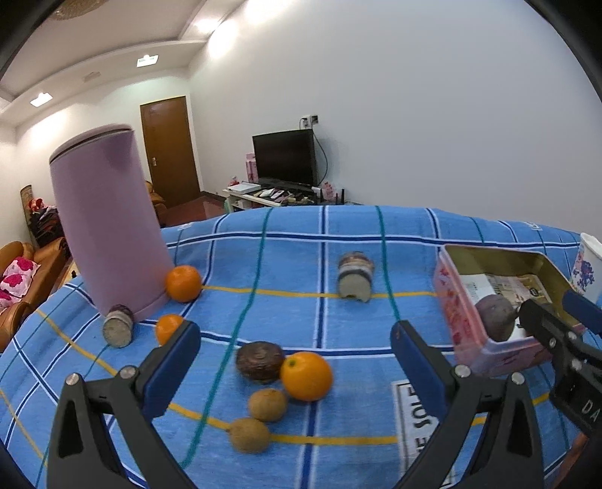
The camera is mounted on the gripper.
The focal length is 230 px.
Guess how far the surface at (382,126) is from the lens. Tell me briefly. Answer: Approximately 117 cm.
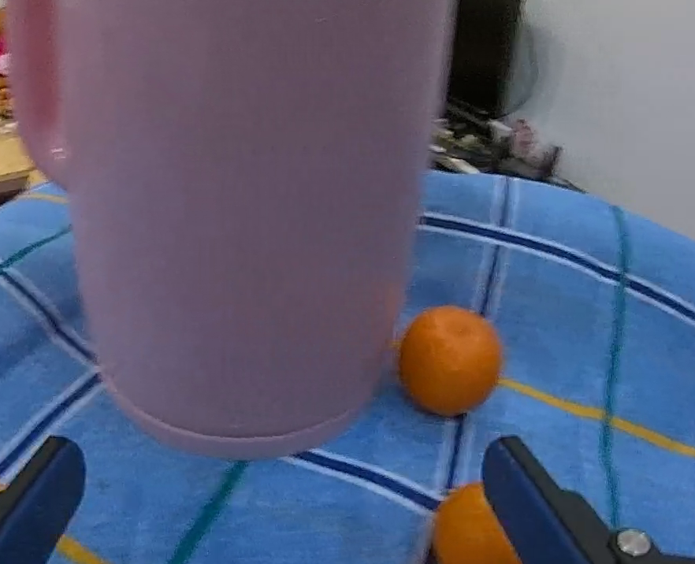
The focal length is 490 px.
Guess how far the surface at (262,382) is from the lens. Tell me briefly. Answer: Approximately 15 cm.
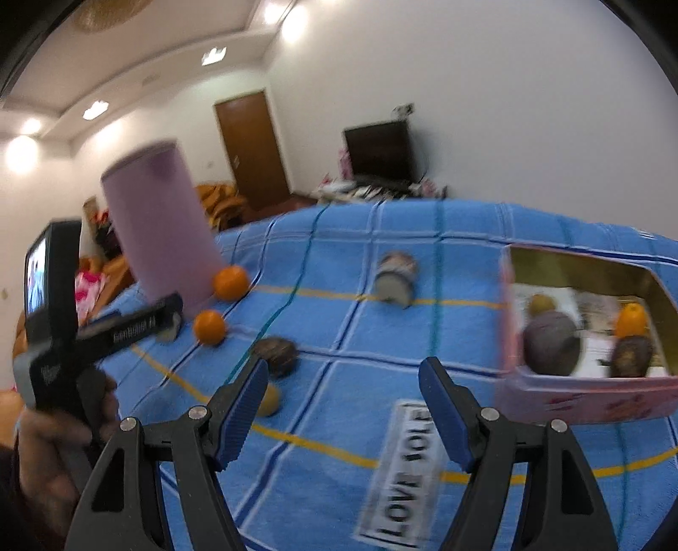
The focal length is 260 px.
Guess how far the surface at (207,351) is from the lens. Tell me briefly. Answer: Approximately 24 cm.
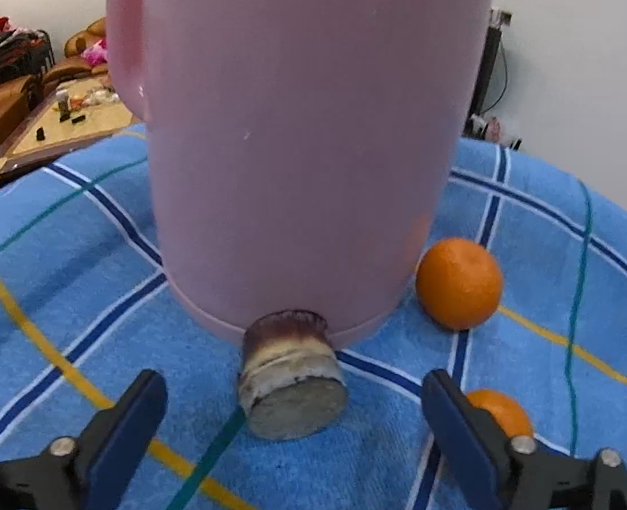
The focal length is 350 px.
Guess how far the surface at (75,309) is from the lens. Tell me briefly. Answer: Approximately 13 cm.
